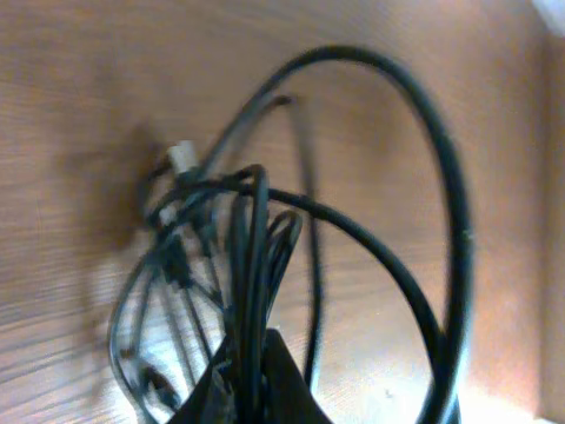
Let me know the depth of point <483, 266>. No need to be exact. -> About 51 cm.
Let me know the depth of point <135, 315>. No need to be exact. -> About 16 cm.
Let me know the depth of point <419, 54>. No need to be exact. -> About 36 cm.
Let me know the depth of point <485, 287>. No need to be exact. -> About 52 cm.
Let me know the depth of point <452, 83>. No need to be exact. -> About 42 cm.
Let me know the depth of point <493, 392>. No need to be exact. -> About 56 cm.
